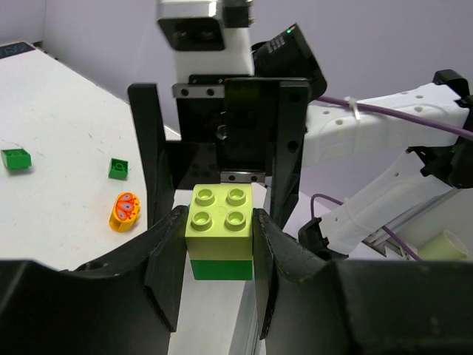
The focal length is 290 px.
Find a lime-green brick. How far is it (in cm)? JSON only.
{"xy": [219, 232], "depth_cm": 13.3}
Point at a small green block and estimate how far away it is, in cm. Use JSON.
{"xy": [17, 159], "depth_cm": 44.5}
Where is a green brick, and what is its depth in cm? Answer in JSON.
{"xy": [233, 270], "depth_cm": 15.1}
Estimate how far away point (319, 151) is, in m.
0.337
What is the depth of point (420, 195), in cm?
39.6
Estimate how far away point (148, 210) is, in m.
0.209
